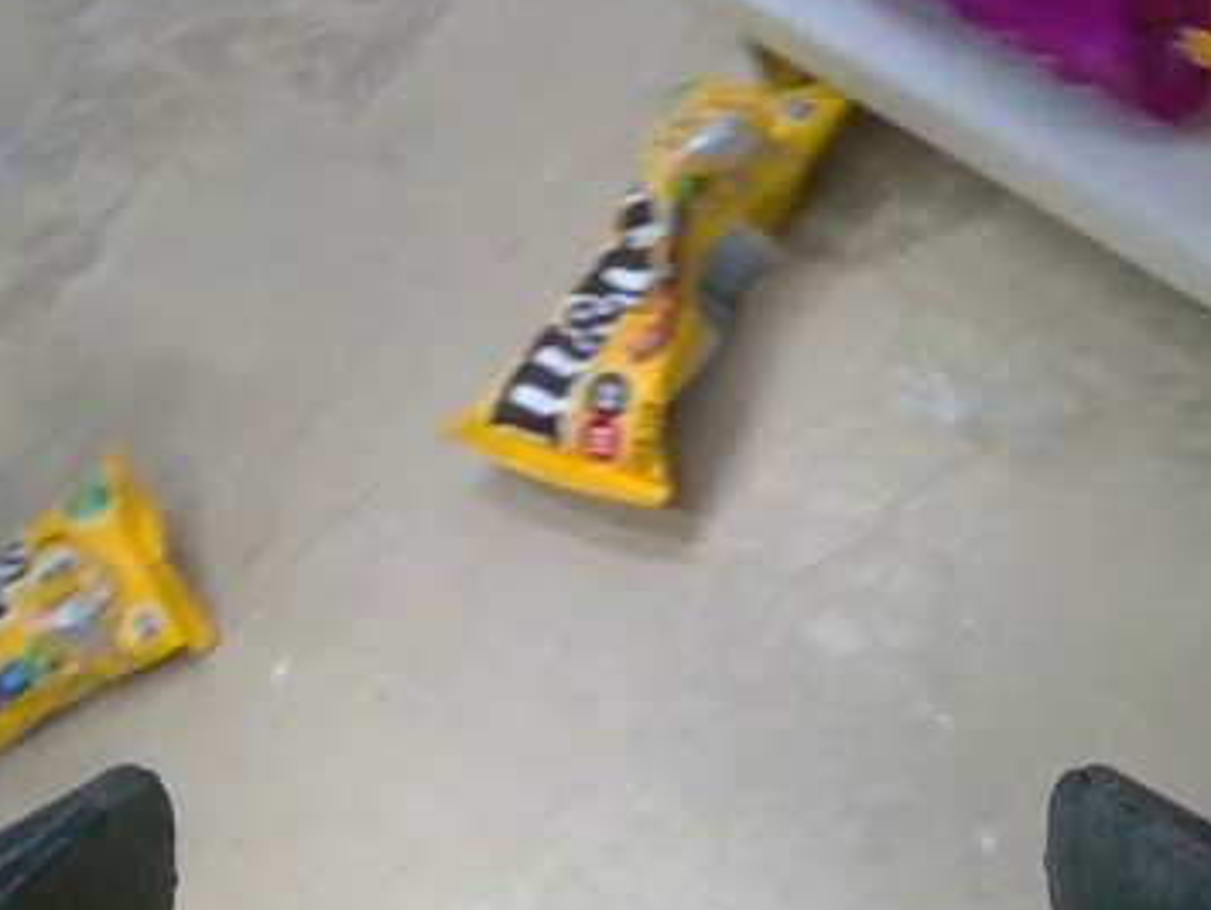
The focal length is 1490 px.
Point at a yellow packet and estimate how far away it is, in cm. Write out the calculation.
Pixel: (562, 422)
Opposite edges: (551, 483), (735, 86)
Apparent size = √((735 − 551)² + (483 − 86)²) = 438 px
True size ≈ 10.7 cm
Depth = focal length × true size ÷ apparent size = 1490 × 10.7 ÷ 438 = 36.4 cm
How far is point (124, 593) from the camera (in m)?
0.403
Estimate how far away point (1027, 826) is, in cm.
29.5
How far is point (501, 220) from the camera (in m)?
0.428
